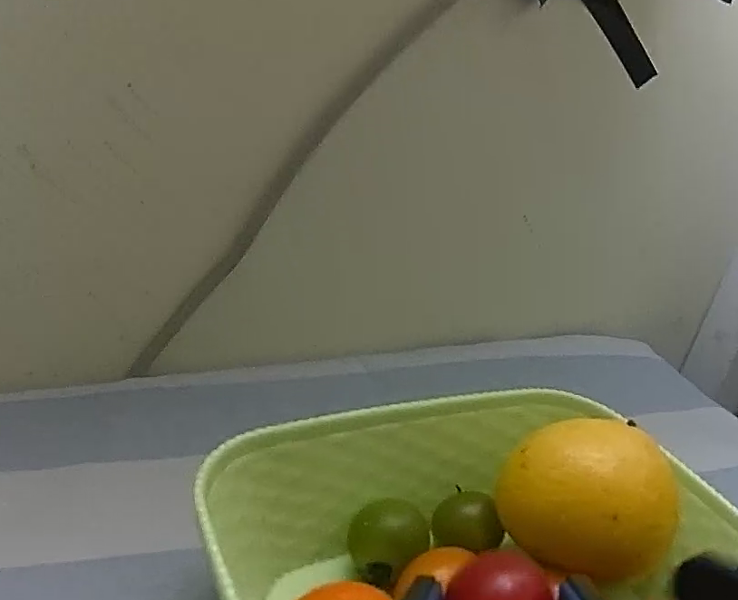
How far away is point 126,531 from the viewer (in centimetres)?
24.1

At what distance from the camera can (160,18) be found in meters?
0.306

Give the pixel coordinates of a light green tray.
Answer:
(314, 431)

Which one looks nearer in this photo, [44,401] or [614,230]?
[44,401]

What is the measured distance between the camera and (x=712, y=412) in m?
0.392

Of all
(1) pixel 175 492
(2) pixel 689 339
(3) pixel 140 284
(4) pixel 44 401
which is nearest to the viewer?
(1) pixel 175 492

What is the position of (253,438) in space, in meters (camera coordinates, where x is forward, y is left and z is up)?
(0.217, 0.039, -0.044)

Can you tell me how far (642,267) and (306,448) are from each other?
351 millimetres

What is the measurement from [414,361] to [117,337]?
17.7 centimetres

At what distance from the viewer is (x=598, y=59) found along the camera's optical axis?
0.392m

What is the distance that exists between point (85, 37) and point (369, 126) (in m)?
0.163

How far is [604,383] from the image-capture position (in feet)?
1.324

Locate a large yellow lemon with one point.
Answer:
(586,507)

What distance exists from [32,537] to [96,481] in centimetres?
4.1

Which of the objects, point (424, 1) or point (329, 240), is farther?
point (329, 240)

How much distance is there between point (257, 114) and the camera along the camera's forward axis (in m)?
0.346

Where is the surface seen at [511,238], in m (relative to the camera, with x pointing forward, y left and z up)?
(0.433, -0.091, 0.041)

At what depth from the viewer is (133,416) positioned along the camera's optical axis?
1.027 ft

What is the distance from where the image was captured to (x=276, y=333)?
0.402 m
